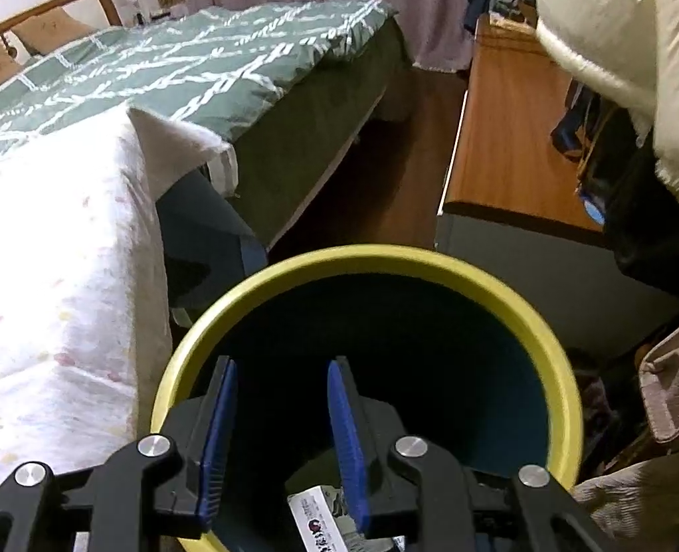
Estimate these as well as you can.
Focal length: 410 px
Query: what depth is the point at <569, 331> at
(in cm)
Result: 59.1
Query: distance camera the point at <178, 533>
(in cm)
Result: 6.1
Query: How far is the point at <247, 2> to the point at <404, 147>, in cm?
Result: 191.3
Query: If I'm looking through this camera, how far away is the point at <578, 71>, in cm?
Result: 25.9
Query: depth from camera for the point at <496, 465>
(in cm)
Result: 24.5
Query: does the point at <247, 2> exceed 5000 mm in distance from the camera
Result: No.
